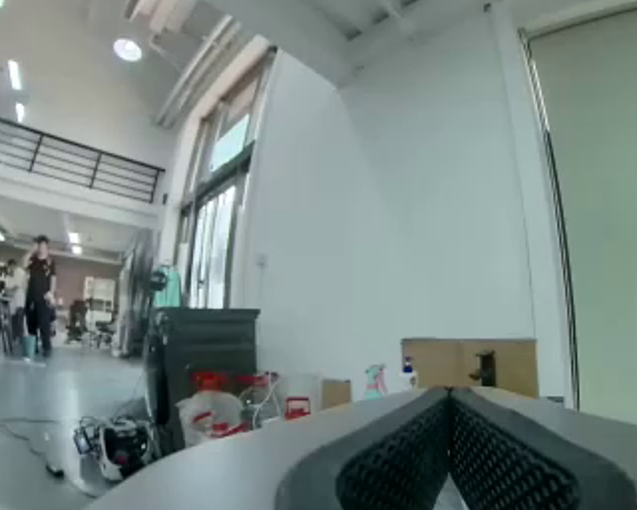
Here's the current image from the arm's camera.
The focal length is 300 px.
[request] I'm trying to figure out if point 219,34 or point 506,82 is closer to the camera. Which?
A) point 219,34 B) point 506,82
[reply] B) point 506,82
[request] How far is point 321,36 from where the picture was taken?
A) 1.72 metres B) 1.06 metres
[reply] A) 1.72 metres
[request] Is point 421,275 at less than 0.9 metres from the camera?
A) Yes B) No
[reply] B) No
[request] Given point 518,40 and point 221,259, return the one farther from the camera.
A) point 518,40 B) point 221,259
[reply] B) point 221,259
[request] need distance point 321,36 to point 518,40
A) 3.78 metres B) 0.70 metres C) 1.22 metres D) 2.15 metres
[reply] C) 1.22 metres
